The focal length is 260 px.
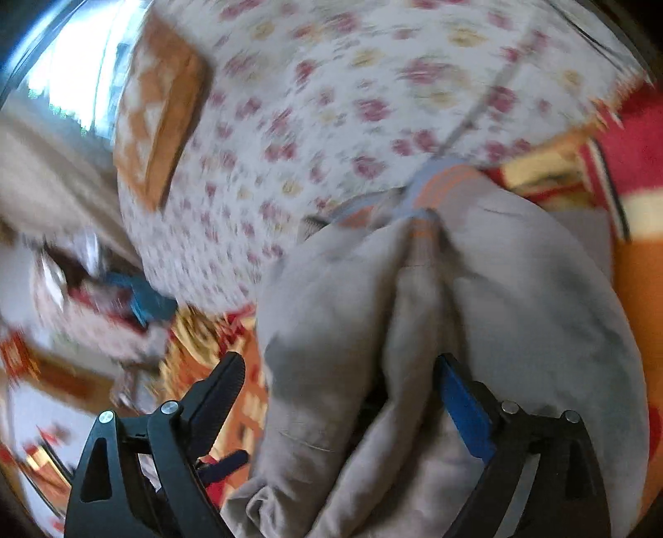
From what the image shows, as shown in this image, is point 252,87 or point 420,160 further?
point 252,87

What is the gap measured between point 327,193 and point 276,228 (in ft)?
0.35

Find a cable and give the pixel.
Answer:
(477, 112)

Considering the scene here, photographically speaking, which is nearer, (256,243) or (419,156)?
(419,156)

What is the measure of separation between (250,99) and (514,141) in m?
0.31

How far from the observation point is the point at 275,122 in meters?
0.26

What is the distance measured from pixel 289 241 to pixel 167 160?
0.28 metres

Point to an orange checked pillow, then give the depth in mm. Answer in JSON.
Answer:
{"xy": [158, 99], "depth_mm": 240}

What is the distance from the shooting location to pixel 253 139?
0.29 meters

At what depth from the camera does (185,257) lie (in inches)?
23.31

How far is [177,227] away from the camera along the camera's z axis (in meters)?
0.50

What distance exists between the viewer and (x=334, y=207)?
281 millimetres

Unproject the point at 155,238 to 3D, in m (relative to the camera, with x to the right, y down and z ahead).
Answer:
(-0.509, -0.127, 0.578)

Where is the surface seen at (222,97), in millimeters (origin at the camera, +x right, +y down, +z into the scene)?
(-155, -254, 254)

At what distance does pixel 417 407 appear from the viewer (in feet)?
0.32

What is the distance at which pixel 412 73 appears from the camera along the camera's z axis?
15.9 centimetres

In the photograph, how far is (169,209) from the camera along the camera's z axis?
0.46 m

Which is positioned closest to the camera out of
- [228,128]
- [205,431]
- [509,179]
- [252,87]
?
[205,431]

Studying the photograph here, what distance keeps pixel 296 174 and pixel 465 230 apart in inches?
8.36
